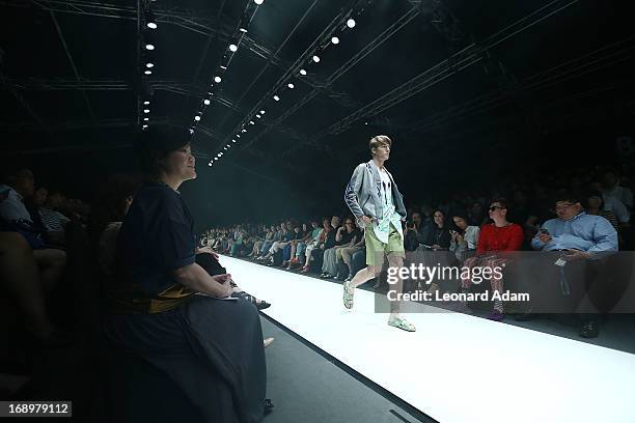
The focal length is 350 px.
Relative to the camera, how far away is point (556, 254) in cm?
256

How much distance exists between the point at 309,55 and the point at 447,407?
677 cm

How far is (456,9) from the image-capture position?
16.6 ft

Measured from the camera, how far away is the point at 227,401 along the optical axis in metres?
1.03

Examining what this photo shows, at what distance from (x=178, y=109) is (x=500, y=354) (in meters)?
12.5

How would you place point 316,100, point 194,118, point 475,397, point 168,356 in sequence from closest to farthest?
point 168,356 → point 475,397 → point 316,100 → point 194,118

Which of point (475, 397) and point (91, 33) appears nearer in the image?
point (475, 397)

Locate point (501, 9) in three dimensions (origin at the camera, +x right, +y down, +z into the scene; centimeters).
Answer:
(256, -281, 493)

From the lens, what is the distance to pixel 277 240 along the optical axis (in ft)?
29.1

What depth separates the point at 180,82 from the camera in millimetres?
9812

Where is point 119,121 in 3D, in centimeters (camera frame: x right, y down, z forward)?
(-642, -292, 1153)

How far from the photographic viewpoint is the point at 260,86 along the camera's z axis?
30.7ft

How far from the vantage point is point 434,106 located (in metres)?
7.59

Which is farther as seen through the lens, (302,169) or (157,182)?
(302,169)

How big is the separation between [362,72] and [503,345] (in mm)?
6469

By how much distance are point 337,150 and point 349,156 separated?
1.69 feet

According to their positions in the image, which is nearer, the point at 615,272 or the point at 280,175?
the point at 615,272

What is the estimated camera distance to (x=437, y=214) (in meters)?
4.29

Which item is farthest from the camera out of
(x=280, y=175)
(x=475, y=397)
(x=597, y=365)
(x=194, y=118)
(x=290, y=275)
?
(x=280, y=175)

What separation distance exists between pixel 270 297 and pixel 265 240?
241 inches

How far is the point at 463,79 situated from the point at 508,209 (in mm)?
3547

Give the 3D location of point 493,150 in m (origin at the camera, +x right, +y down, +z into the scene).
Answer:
(3.54, -1.22, 7.14)

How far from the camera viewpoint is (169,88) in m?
9.82
